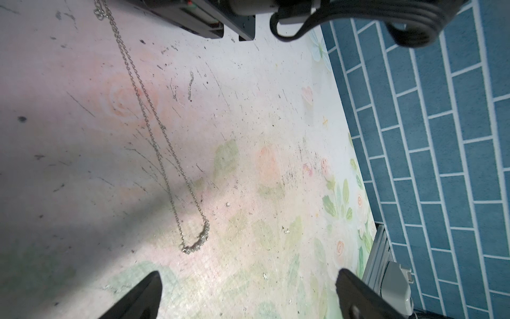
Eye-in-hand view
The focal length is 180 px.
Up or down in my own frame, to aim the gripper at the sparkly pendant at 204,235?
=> Shift down.
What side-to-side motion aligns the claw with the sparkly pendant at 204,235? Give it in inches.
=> Close to 1.5 inches left.
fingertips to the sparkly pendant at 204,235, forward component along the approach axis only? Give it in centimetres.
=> About 5.5 centimetres.
